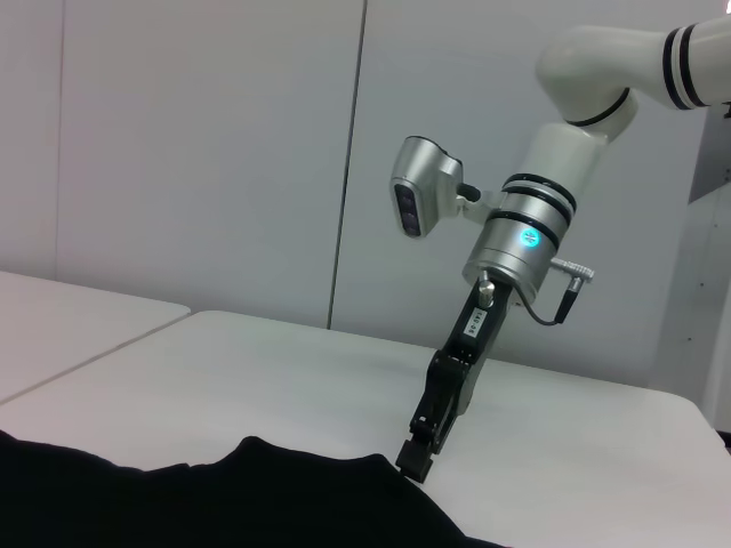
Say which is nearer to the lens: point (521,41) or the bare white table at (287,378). The bare white table at (287,378).
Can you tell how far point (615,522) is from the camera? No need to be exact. 48 centimeters.
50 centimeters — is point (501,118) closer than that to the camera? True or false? False.
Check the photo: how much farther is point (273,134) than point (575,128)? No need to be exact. 34 centimeters.
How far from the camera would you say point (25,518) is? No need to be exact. 40 centimeters.
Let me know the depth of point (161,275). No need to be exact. 94 centimeters.
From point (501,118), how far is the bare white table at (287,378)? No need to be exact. 39 centimeters.
